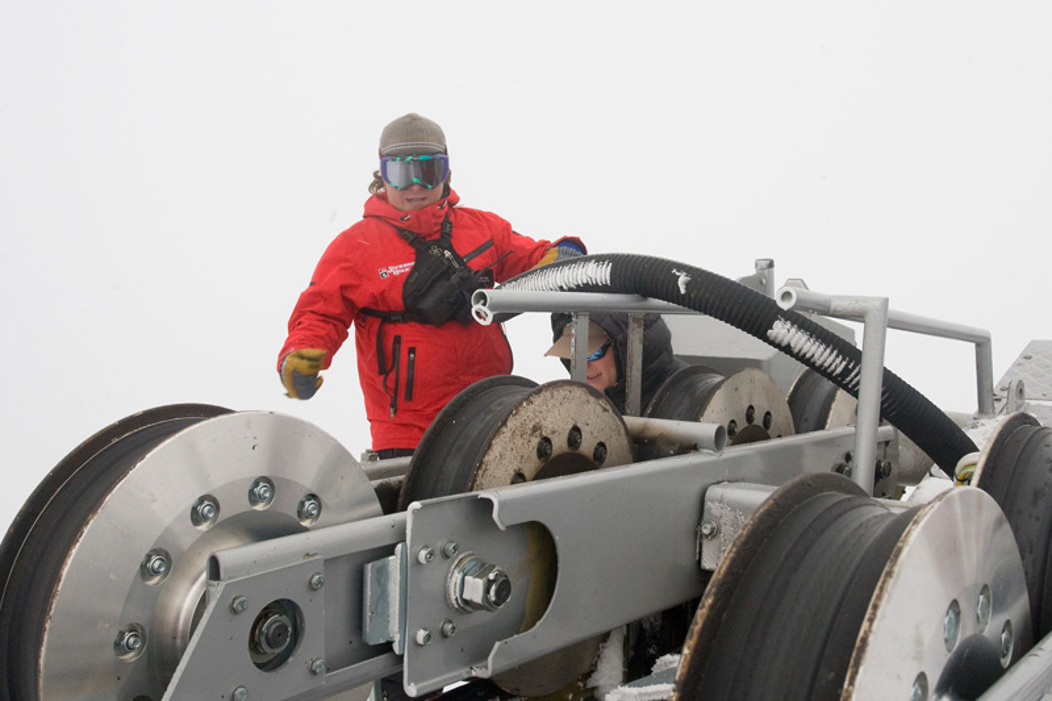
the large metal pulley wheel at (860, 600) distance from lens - 6.5 ft
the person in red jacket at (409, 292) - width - 1.6 ft
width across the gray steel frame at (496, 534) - 0.9 ft
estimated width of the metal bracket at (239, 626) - 0.6 ft
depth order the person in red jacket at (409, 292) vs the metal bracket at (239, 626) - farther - the person in red jacket
